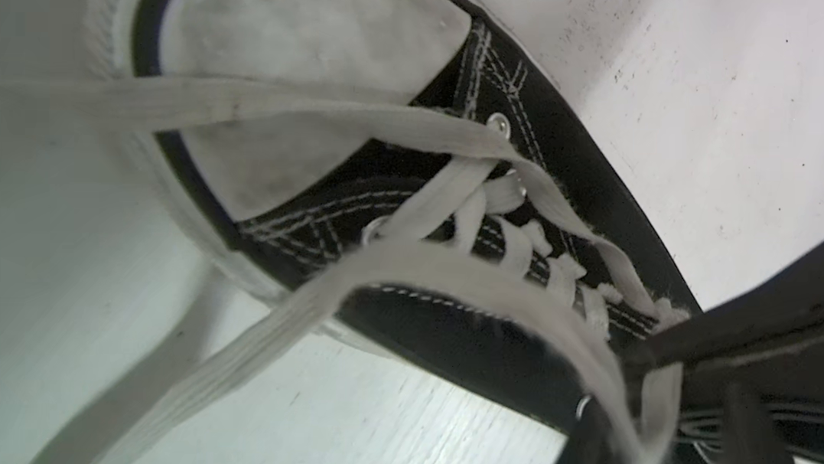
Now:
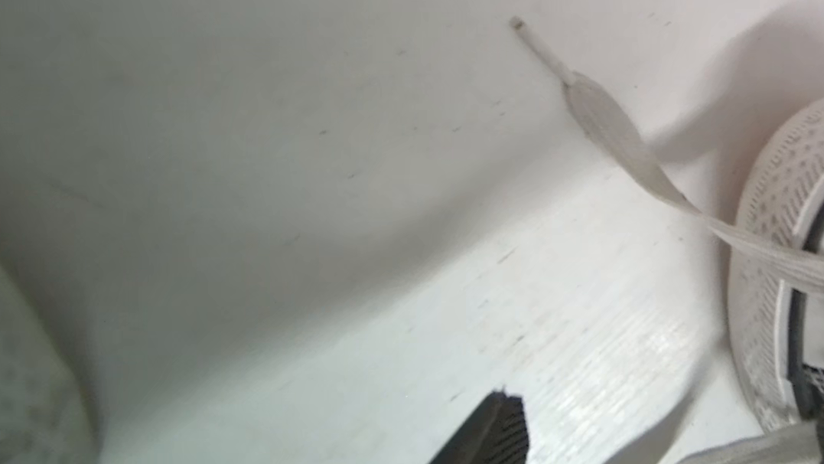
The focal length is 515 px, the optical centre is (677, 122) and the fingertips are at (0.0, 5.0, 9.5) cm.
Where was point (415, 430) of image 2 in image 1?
out of view
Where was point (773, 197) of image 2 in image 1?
[88, 32]
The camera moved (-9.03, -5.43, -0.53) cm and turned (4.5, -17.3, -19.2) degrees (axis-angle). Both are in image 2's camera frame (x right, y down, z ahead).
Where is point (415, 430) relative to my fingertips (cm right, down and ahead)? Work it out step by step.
Match in image 1: out of view, so can't triangulate
Depth by eye ≈ 11.7 cm
Right of the camera ≈ -5.9 cm
Down from the camera ≈ 6.6 cm
Offset = (right, down, depth) − fingertips = (-5.9, 6.6, 11.7) − (0.0, 5.0, 9.5) = (-5.9, 1.6, 2.2) cm
Between the fingers? no
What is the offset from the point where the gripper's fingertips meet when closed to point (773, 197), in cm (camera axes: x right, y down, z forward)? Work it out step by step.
Match in image 1: (88, 32)
Lens distortion: small
Corrected for the turn = (88, 32) rotated by (-4.5, 17.3, 19.2) degrees = (404, -34)
Parallax in x = 404 − 773 = -369 px
Pixels from centre = 404 − 677 = -273 px
Depth = (focal length × move right − pixels from centre × move ahead) ÷ parallax = (515 × (-9.03) − (-273) × (-0.53)) ÷ (-369) = (-4650.45 − 144.69) ÷ (-369) = -4795.14 ÷ (-369) = 13.0 cm
Right of the camera = (x − centre x) × depth ÷ focal length = (773 − 677) × 13.0 ÷ 515 = 2.4 cm
Down from the camera = (y − centre y) × depth ÷ focal length = (197 − 122) × 13.0 ÷ 515 = 1.9 cm
Offset = (right, down, depth) − fingertips = (2.4, 1.9, 13.0) − (0.0, 5.0, 9.5) = (2.4, -3.1, 3.5) cm
Between the fingers? no
